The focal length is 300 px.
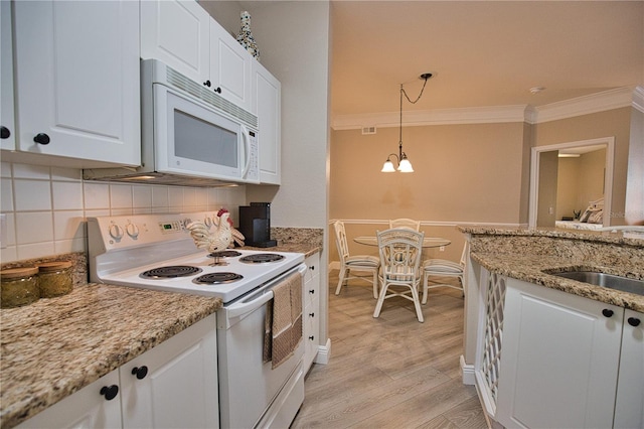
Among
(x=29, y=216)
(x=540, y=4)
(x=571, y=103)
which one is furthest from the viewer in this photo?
(x=571, y=103)

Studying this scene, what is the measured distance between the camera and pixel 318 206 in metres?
2.20

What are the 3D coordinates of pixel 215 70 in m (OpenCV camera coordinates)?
(-0.54, -0.74, 1.52)

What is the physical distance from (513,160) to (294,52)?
380 cm

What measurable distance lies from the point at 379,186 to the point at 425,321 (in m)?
2.49

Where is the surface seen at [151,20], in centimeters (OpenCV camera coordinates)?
(-66, -75, 115)

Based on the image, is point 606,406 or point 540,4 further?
point 540,4

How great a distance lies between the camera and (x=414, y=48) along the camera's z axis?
2809 mm

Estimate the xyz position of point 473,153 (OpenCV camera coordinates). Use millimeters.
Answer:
(2327, -935, 4547)

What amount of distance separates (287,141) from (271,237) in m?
0.75

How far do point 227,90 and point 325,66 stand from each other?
86 cm

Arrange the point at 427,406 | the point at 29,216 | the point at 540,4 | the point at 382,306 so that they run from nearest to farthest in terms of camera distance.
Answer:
the point at 29,216, the point at 427,406, the point at 540,4, the point at 382,306

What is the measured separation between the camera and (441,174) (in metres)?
4.68

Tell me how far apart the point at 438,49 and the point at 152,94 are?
8.78 feet

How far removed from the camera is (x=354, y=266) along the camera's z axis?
360 cm

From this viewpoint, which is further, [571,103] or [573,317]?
[571,103]

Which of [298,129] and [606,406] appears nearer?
[606,406]

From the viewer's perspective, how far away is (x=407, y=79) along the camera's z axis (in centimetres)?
348

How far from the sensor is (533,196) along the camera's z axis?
4.49 metres

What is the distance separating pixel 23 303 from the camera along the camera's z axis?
92 cm

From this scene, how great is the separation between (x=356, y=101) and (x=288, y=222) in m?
2.72

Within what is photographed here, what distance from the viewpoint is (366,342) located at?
255cm

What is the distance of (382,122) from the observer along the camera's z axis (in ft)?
16.0
